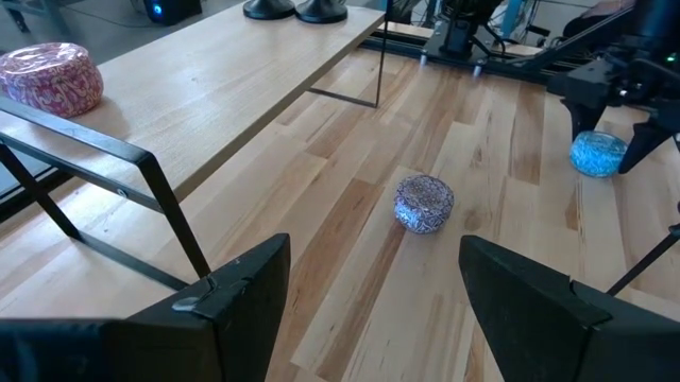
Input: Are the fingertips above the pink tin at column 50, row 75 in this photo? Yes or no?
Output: No.
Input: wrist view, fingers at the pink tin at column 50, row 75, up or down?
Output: That's a move up.
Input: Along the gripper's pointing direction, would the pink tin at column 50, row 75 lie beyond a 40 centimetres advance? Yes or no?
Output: No.
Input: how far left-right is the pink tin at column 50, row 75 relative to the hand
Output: Should be 22 centimetres left.
